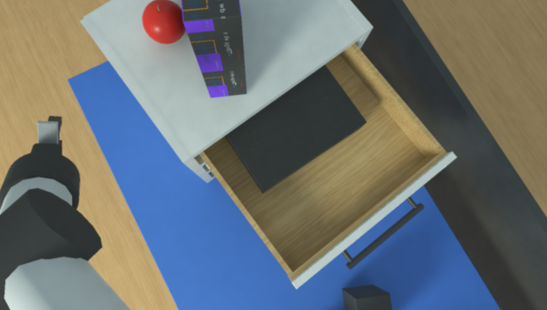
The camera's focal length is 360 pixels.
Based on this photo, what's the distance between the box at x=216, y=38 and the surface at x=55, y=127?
around 7.3 in

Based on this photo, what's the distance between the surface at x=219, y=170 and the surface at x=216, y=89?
around 6.0 in

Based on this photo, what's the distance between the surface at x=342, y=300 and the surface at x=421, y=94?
around 19.5 in

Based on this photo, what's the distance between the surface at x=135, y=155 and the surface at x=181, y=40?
around 13.3 in

